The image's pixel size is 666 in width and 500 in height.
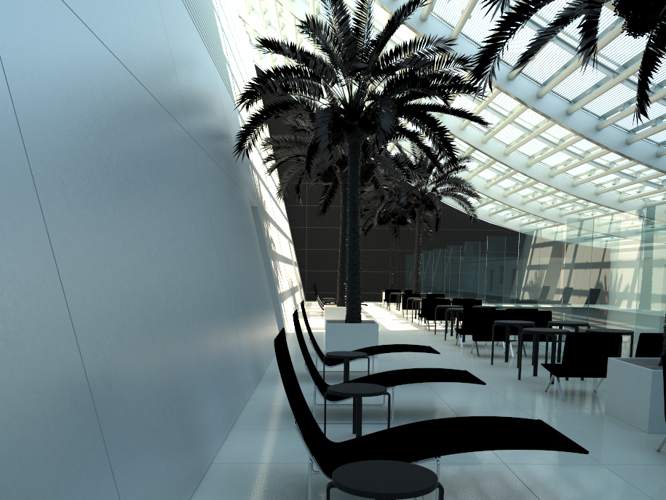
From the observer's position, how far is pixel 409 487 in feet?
9.82

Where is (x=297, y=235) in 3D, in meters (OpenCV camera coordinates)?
(-2.05, -0.79, 37.12)

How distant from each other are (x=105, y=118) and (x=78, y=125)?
629 millimetres

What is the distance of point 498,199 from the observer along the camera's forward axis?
3075 cm

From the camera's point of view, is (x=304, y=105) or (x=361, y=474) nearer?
(x=361, y=474)

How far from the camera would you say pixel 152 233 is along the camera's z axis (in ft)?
16.4

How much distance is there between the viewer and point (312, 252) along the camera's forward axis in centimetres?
3711

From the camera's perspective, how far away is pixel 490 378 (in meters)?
9.58

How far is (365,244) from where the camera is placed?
37170 mm

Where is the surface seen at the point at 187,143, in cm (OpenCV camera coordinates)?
(-169, -121, 773)

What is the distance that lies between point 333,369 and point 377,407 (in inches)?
120

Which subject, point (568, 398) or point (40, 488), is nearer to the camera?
point (40, 488)

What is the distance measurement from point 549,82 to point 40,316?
17.1 m

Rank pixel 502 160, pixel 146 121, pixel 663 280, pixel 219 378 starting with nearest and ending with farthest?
pixel 146 121
pixel 219 378
pixel 663 280
pixel 502 160

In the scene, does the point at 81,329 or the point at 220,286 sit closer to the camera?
the point at 81,329

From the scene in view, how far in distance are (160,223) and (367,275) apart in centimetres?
3197

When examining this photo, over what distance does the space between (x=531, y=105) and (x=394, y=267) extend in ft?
63.4

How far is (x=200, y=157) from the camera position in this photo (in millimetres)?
8520

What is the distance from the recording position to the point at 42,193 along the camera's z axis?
3.11m

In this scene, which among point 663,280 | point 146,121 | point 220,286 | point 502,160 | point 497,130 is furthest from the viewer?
point 502,160

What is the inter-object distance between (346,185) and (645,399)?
504 inches

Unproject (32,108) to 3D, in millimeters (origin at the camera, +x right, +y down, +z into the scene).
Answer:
(-1463, -673, 3275)

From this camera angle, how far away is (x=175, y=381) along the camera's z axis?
456cm
